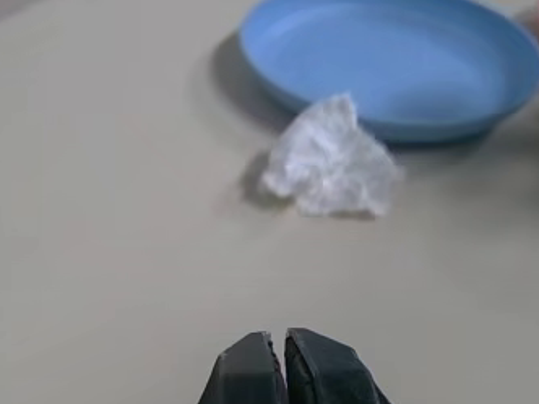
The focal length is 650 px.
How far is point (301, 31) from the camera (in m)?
0.45
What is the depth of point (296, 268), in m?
0.30
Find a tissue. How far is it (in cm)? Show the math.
Pixel: (328, 164)
Opposite edges: (290, 126), (379, 215)
Size in the image = √((379 − 290)² + (215 − 126)²) = 126 px
Real size ≈ 6.4 cm
Distance from the camera = focal length × real size / size in the image = 650 × 6.4 / 126 = 33.0 cm
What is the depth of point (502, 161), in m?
0.36
